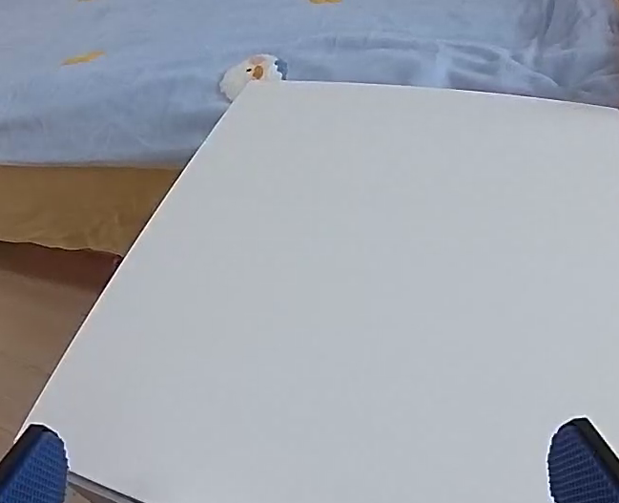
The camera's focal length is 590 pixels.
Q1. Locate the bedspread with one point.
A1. (304, 1)

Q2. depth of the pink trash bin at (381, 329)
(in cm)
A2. The camera can't see the pink trash bin from here.

